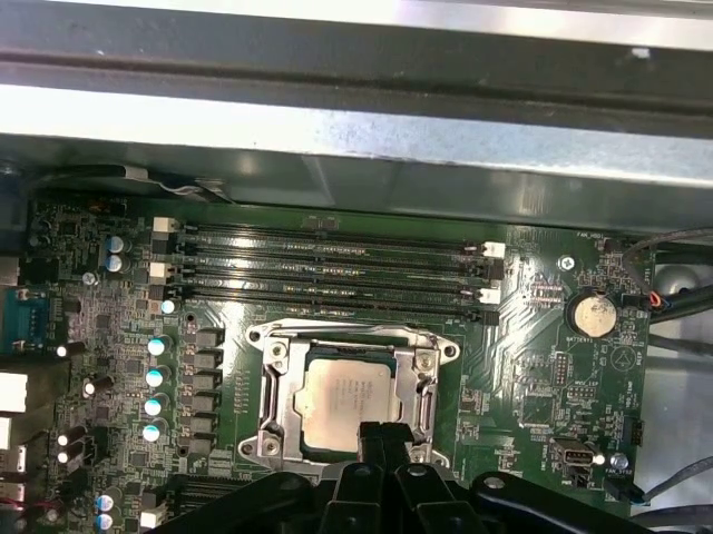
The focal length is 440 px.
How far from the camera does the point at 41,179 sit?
5.98 inches

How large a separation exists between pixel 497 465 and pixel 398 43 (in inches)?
8.31

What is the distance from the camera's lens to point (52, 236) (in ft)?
0.706

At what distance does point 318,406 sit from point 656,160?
17.6 centimetres

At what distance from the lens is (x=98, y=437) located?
21.5 centimetres

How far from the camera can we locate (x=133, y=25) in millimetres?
62

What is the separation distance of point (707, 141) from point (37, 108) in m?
0.097

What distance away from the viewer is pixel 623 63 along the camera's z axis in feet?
0.200

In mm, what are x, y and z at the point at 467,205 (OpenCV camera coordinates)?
(44, -27, 171)

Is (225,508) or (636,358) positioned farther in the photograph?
(636,358)

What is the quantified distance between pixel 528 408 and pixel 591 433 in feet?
0.111

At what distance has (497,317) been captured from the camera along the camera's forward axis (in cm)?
20.7

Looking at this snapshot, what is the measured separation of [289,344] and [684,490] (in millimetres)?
221

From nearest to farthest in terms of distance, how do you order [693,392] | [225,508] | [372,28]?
[372,28] < [225,508] < [693,392]

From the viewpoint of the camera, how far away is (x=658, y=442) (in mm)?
230

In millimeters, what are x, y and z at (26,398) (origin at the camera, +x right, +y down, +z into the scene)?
(-142, 54, 189)

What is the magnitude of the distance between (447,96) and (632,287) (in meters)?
0.197

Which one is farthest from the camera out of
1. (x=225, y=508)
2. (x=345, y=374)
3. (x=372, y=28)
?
(x=345, y=374)

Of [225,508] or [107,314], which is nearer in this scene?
[225,508]

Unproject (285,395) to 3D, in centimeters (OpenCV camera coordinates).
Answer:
(-3.3, 5.8, 21.0)

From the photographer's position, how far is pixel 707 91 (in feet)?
0.201

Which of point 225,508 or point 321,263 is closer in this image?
point 225,508

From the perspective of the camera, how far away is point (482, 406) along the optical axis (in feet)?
0.708
